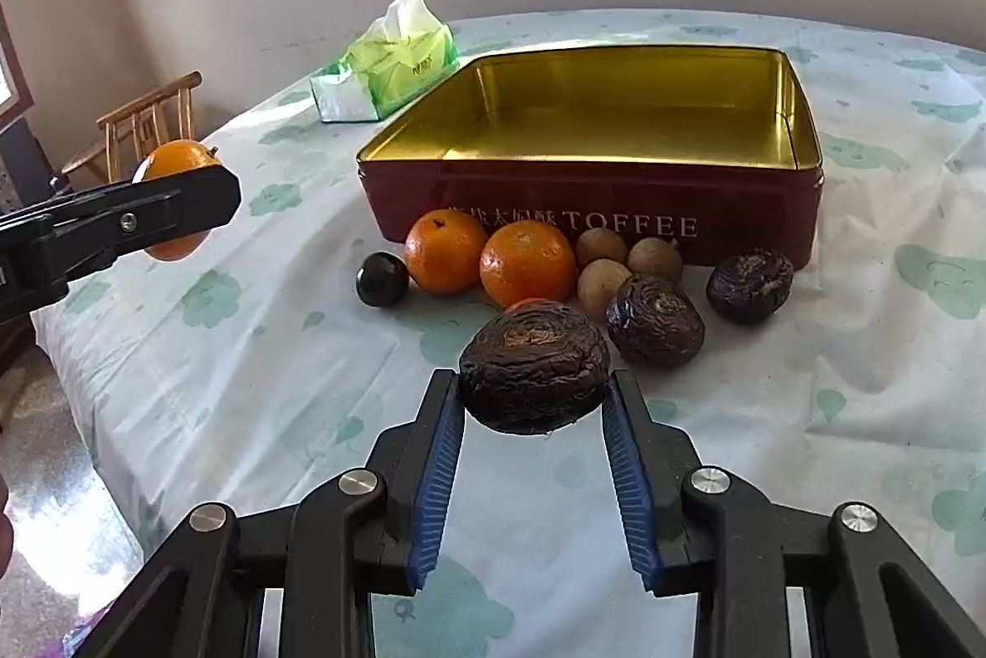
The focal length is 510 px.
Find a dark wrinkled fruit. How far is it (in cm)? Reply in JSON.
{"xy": [532, 370], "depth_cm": 11.0}
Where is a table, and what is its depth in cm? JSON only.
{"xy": [949, 437], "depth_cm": 12.7}
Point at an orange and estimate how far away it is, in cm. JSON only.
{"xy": [178, 161], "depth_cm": 13.1}
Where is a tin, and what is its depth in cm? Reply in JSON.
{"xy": [749, 228], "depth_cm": 20.5}
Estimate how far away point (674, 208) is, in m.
0.213
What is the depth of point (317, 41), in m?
1.206
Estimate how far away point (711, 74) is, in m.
0.334
